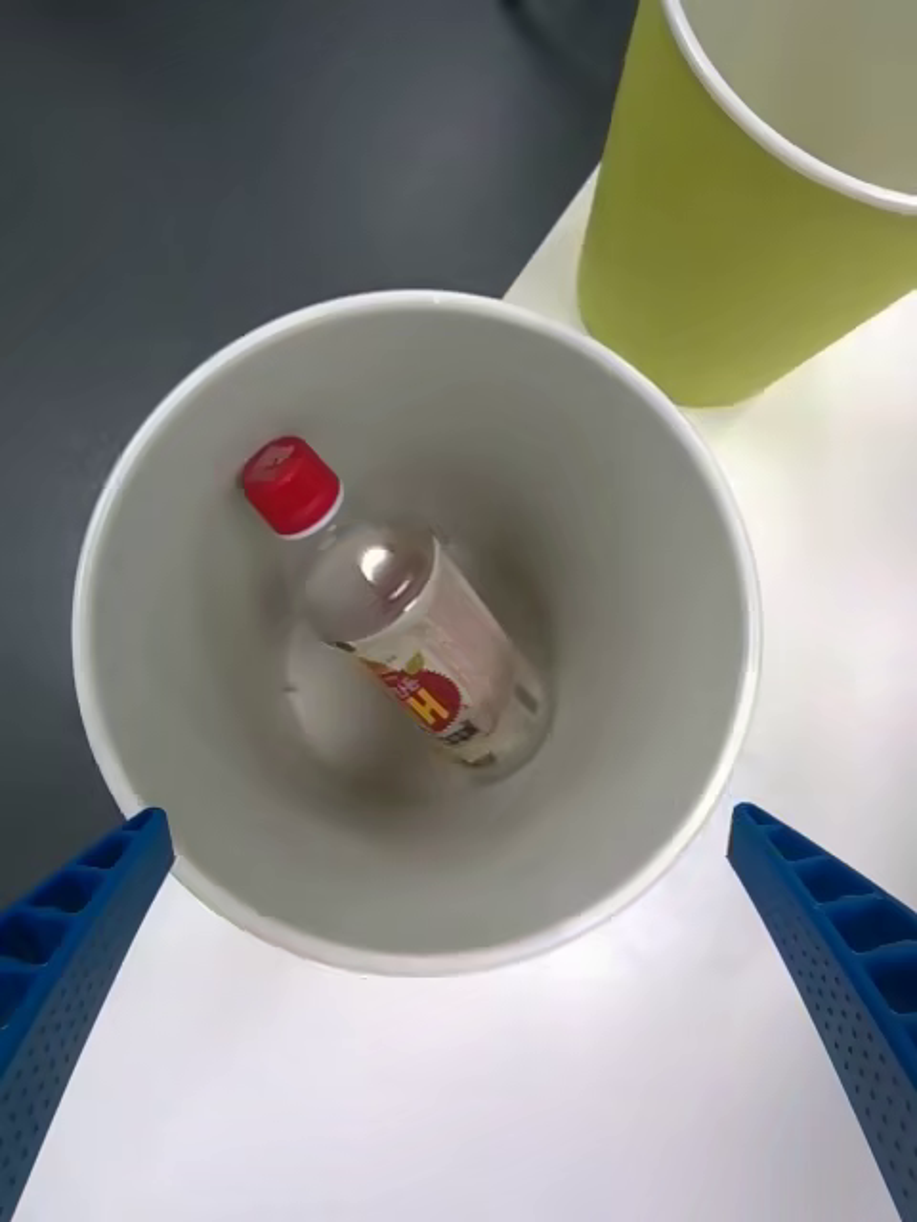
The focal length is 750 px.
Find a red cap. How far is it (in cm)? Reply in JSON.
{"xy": [287, 485], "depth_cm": 27.3}
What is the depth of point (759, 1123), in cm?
43.3
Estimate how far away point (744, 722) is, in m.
0.228
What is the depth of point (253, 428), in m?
0.262
